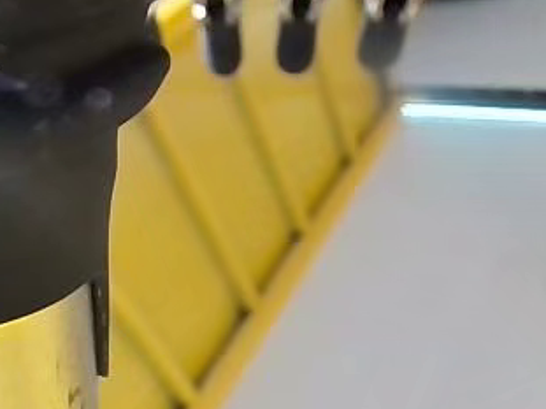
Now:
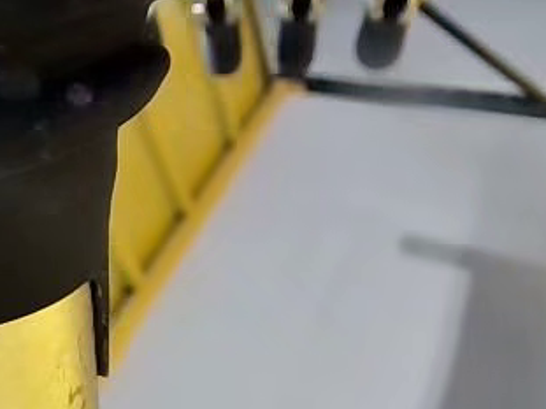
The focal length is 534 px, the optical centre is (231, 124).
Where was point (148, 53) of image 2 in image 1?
on the gripper
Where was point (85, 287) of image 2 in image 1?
on the gripper
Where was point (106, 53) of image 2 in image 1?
on the gripper
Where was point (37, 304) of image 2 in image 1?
on the gripper
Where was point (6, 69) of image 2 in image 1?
on the gripper
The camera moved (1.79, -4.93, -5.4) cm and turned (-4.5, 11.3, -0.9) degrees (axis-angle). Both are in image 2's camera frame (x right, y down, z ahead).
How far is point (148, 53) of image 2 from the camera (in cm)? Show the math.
In image 1: it moves with the camera, so can't triangulate
Depth ≈ 6.7 cm
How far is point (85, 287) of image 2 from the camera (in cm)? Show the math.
In image 1: it moves with the camera, so can't triangulate
Depth ≈ 7.2 cm
